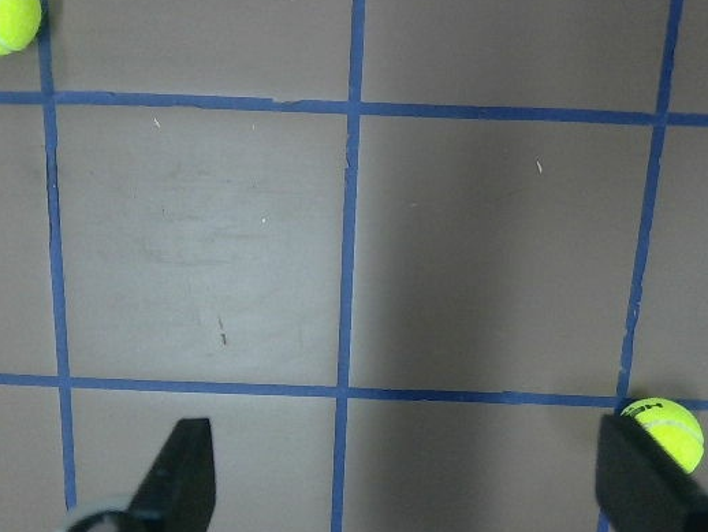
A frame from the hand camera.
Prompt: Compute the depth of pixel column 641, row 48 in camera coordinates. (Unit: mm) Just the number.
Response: 491

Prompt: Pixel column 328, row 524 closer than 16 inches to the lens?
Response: Nope.

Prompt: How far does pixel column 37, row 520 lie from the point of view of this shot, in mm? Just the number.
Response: 579

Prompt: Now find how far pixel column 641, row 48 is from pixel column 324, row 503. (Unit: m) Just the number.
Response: 0.462

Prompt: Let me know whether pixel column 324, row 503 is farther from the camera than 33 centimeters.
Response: Yep.

